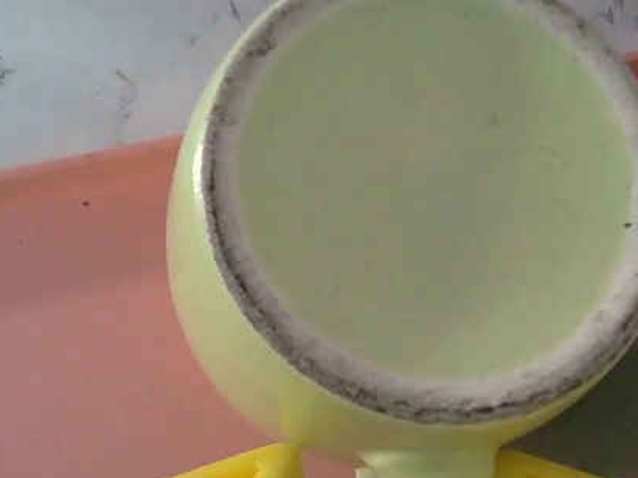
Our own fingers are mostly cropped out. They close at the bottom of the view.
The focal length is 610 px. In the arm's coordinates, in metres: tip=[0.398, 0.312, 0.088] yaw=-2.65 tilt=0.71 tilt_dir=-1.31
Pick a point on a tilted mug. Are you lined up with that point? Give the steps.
Tilted mug: pixel (421, 190)
Going straight down, the gripper lands at: (393, 476)
Gap right in the image ≈ -0.003 m
Gap up in the image ≈ 0.036 m
Image right, in the arm's axes = (cos(yaw), sin(yaw)) = (cos(-2.65), sin(-2.65)) = (-0.882, -0.472)
Image up, in the arm's axes = (-sin(yaw), cos(yaw)) = (0.472, -0.882)
Move = gap right × image right + gap up × image up = -0.003 × (-0.882, -0.472) + 0.036 × (0.472, -0.882) = (0.020, -0.030) m
New position = tip + move = (0.398, 0.312) + (0.020, -0.030) = (0.418, 0.282) m
Distance to move = √(0.020² + (-0.030)²) = 0.036 m
Lined up (within 0.02 m)? 0.036 ≥ 0.02, so no
